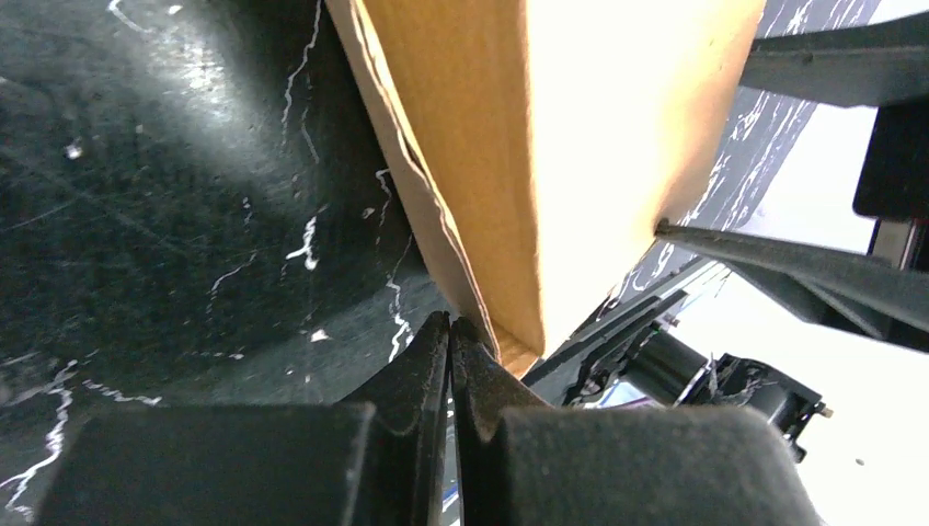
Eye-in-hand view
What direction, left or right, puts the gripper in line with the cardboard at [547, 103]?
Right, judging by the image.
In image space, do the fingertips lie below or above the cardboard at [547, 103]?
In the image, the fingertips are below the cardboard at [547, 103].
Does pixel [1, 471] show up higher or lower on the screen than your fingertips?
Pixel [1, 471] is lower in the image.
